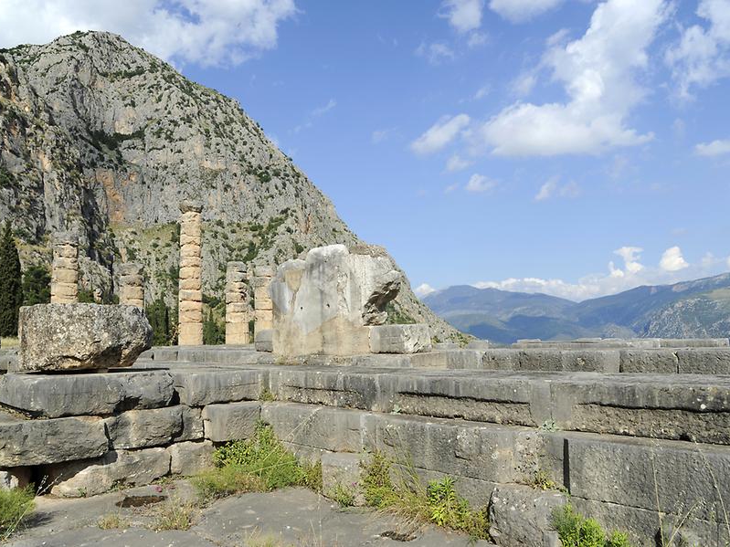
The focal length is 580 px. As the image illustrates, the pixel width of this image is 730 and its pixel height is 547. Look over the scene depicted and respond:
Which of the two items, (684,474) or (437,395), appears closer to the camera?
(684,474)

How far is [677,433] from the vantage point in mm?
3646

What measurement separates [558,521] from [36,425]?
4.30m

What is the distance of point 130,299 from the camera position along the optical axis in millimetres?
20247

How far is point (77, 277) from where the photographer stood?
70.3 ft

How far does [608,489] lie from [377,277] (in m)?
4.47

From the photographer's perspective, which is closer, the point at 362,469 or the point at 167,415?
the point at 362,469

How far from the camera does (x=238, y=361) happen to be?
1031cm

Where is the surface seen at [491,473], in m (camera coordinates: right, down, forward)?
(0.90, 1.42, 4.18)

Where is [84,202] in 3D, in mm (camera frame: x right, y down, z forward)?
(-32867, -8347, 67799)

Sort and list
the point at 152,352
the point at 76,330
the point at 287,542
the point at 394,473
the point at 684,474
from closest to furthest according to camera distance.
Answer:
the point at 684,474, the point at 287,542, the point at 394,473, the point at 76,330, the point at 152,352

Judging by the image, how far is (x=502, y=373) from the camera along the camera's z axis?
17.6ft

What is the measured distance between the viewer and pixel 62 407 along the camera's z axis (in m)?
5.30

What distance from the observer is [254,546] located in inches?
155

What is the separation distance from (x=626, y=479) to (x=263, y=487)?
127 inches

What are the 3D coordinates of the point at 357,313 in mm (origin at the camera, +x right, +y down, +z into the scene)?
(-98, 527, 7660)

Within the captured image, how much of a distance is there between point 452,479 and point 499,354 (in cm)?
348

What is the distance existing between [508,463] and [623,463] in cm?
81

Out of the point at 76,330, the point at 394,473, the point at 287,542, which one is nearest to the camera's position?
the point at 287,542

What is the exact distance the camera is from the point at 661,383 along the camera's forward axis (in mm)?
3873

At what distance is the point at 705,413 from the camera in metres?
3.55

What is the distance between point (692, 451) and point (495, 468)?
50.9 inches

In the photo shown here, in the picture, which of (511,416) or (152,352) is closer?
(511,416)
